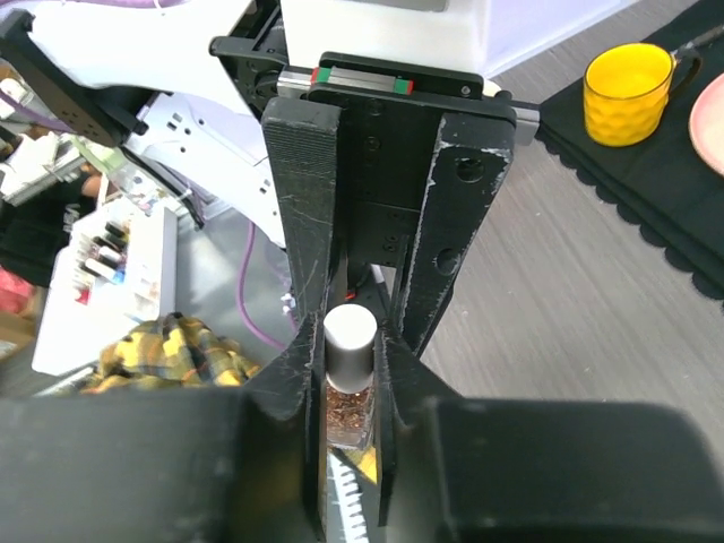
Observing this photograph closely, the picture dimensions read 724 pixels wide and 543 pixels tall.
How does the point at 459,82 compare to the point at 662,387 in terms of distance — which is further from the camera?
the point at 662,387

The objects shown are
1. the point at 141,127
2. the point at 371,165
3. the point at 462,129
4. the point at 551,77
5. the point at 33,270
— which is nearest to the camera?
the point at 462,129

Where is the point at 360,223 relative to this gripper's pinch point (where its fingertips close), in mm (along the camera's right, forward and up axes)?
(1, 27, 37)

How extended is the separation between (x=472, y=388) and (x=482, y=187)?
41.0 cm

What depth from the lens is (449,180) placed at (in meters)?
0.12

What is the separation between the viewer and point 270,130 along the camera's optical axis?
0.402 ft

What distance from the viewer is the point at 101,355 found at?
2.069 feet

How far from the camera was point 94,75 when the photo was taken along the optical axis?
32.7 cm

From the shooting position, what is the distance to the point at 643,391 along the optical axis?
16.79 inches

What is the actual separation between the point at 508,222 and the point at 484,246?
4.4cm

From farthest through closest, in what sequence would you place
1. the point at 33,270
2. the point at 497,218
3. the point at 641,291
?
1. the point at 33,270
2. the point at 497,218
3. the point at 641,291

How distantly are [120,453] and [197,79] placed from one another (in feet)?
0.97

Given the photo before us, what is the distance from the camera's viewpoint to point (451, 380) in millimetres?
507

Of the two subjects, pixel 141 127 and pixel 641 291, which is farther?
pixel 641 291

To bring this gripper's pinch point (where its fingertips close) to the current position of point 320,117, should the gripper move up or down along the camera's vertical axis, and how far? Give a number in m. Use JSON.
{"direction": "up", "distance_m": 0.060}

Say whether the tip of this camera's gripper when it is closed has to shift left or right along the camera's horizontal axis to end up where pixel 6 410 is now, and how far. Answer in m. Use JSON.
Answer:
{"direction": "left", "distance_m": 0.024}

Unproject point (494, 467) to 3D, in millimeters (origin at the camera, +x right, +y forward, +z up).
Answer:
(9, 30, -14)

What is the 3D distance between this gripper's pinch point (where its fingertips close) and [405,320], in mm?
18

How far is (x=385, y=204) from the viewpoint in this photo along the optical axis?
0.16m

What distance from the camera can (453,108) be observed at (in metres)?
0.12

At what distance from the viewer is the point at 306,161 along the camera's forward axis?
12.8 cm

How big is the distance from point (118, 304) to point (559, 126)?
2.406ft

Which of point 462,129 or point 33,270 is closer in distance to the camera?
point 462,129

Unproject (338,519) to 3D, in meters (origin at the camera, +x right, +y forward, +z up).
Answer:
(-0.028, 0.488, -0.276)

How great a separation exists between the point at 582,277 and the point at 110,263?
0.75 meters

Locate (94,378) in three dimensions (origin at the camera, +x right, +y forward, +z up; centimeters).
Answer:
(-39.4, 64.2, -15.7)

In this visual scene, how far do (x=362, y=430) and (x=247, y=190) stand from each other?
13.90 inches
